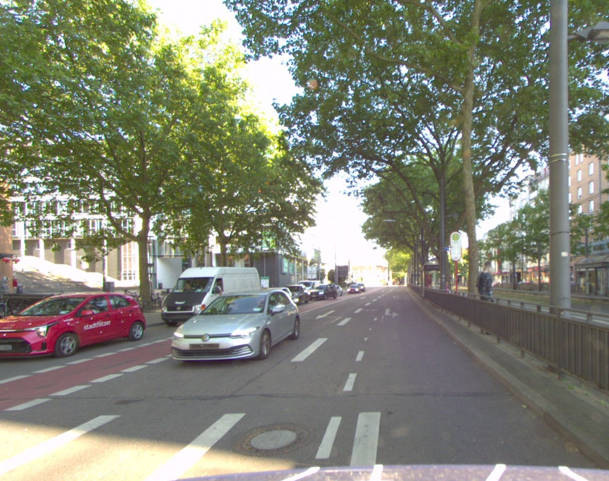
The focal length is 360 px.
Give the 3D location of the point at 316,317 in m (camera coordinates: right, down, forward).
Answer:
(0.72, 3.82, 17.72)

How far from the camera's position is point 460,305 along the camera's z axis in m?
10.7

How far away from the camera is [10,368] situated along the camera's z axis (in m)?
9.20

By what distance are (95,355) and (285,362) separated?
5.46m

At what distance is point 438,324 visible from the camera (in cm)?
1129

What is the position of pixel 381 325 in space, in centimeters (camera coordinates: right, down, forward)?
(301, 325, 1325)

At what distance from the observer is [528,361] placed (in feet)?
16.7

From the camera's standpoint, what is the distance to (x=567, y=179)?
4542 mm

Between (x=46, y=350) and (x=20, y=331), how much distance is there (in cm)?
65

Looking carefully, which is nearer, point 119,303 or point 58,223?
point 119,303

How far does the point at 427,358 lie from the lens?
717 cm

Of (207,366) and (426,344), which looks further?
(426,344)

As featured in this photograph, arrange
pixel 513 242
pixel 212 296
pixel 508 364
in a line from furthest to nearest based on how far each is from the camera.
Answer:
pixel 513 242 > pixel 212 296 > pixel 508 364

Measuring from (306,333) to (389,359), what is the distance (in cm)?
526

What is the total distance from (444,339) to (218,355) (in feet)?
19.1

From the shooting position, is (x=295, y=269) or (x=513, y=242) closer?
(x=513, y=242)

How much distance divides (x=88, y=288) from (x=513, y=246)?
189 ft

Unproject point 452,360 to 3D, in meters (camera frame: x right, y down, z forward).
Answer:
(3.06, 2.46, 6.80)

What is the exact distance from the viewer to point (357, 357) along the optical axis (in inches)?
305

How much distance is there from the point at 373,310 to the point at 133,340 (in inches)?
494

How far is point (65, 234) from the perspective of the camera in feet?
89.4

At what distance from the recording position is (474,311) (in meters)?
8.83

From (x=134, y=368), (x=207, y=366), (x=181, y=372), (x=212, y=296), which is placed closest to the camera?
(x=207, y=366)
